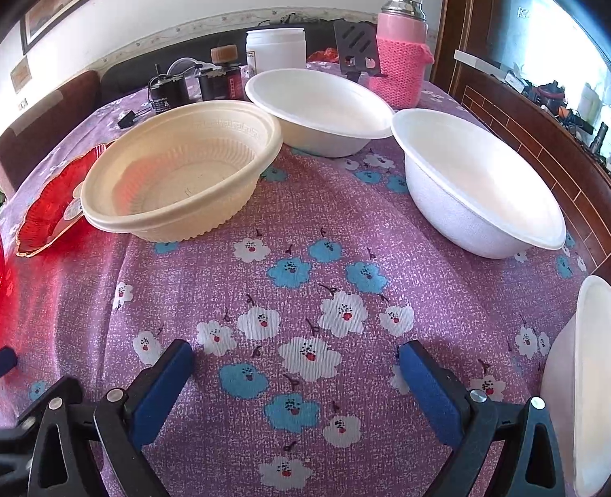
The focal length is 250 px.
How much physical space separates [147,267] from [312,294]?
0.340 ft

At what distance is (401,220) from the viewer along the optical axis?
0.15 meters

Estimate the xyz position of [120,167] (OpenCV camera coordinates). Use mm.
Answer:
(-146, -69, 151)

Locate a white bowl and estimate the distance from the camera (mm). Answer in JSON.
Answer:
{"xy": [321, 108], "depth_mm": 212}

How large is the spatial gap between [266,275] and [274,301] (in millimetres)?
16

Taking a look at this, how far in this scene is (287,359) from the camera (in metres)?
0.11

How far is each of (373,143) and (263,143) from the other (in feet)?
0.43

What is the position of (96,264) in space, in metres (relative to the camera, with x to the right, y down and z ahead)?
(-0.157, 0.008, 0.138)

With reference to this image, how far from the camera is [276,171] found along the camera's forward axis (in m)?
0.18

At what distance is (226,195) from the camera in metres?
0.12

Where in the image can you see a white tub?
(276, 49)

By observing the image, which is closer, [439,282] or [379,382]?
[379,382]

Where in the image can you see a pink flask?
[402,59]

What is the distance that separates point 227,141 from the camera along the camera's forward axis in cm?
17.2

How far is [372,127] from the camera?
0.20m

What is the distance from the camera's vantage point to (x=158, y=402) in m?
0.07

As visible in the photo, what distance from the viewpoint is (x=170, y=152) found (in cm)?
17.4

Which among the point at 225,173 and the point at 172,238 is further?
the point at 225,173

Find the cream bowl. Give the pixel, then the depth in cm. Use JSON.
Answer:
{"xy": [179, 181], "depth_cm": 17.6}

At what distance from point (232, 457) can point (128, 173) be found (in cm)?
20.6

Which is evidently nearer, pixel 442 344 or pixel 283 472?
pixel 283 472
